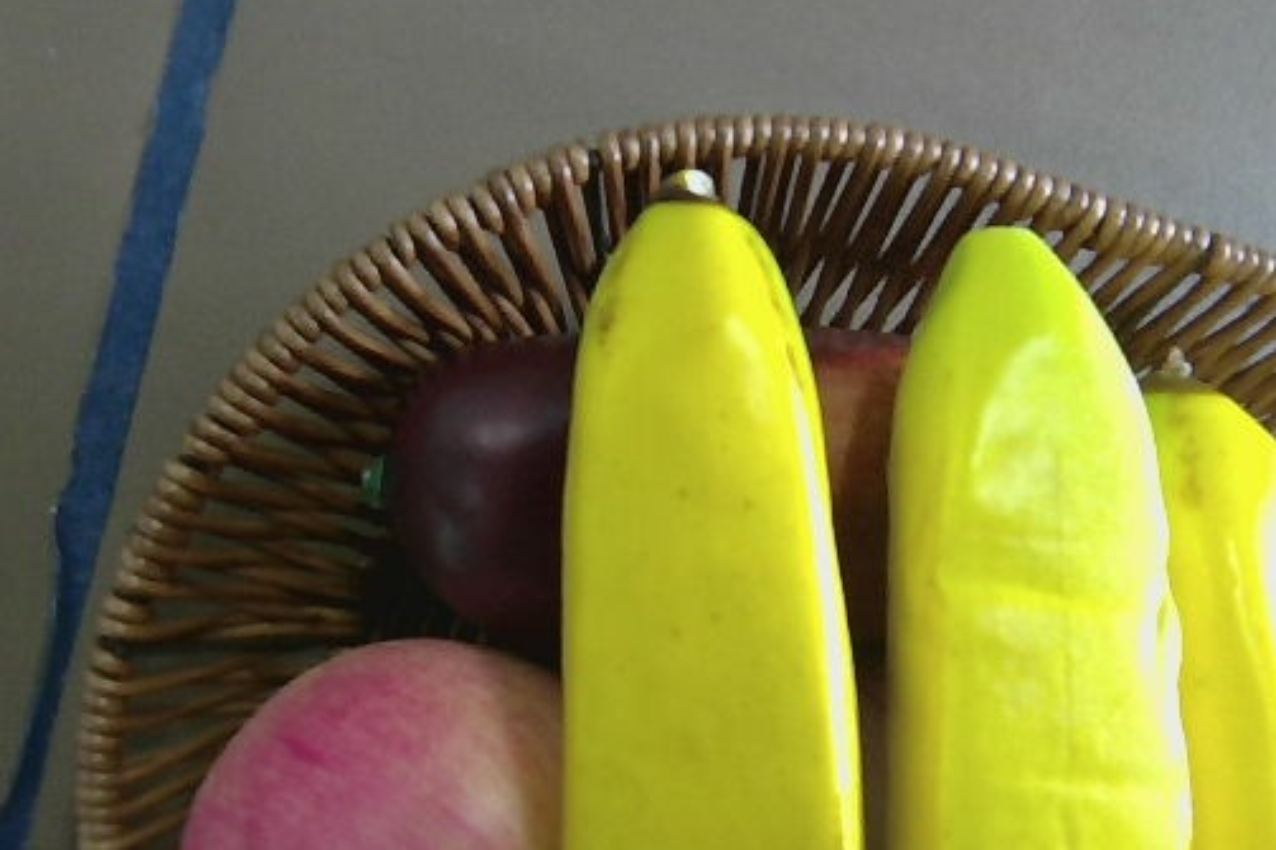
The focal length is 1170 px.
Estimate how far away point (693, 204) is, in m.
0.161
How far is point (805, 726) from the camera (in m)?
0.137
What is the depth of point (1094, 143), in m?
0.244
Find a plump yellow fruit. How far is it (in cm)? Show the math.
Location: (1036, 795)
Endpoints: (890, 643), (1177, 649)
Apparent size = √((1177 − 890)² + (649 − 643)²) = 287 px
Physical size ≈ 3.4 cm
Depth = focal length × physical size ÷ apparent size = 1170 × 3.4 ÷ 287 = 13.9 cm
